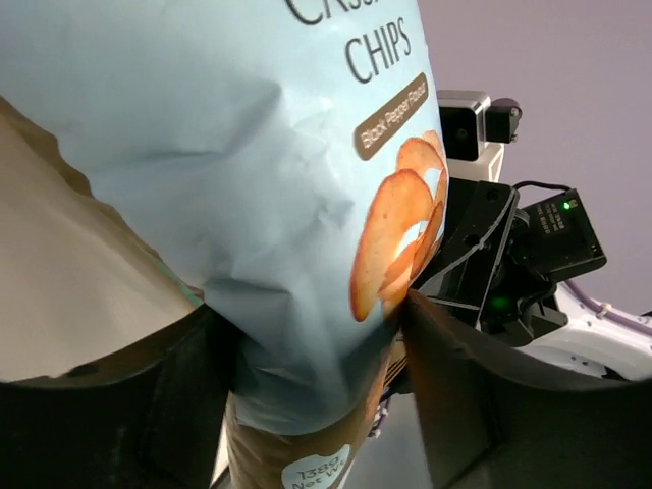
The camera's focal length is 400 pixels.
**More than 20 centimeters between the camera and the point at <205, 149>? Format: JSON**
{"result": false}

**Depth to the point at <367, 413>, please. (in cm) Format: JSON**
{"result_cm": 14.6}

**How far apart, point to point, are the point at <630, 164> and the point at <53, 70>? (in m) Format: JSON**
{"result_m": 0.760}

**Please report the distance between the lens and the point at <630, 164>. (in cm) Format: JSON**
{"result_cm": 61.5}

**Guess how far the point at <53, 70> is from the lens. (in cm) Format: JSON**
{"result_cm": 7.4}

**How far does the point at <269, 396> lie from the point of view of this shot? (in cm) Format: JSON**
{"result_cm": 12.3}

